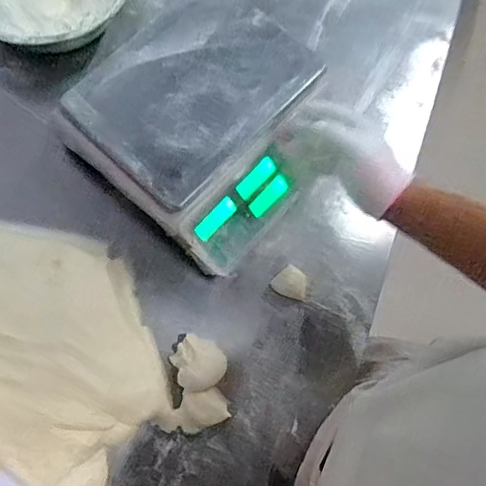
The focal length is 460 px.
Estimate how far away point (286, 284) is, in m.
0.656
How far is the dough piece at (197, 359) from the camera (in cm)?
61.8
